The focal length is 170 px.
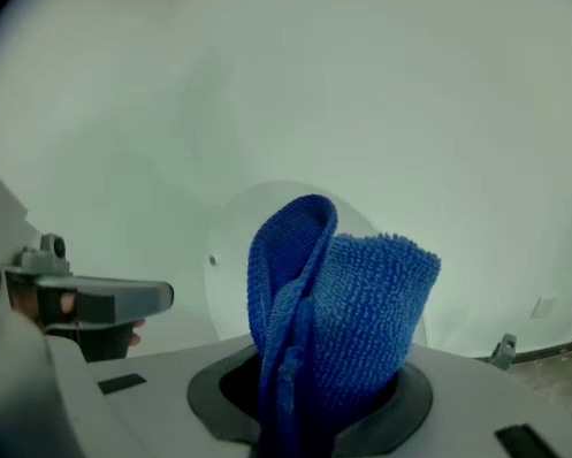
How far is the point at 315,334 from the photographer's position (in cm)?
4.9

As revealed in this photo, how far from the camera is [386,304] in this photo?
4.2 cm

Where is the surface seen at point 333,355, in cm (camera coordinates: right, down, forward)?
(1.4, 3.9, 4.4)

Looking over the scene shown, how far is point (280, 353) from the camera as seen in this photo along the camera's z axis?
54 millimetres

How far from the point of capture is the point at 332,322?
47mm

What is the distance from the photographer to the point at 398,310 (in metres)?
0.041

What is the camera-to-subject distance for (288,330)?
55mm

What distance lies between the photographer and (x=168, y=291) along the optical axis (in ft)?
0.421

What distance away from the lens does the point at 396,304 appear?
0.042 m

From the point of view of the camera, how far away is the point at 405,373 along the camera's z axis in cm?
4.1
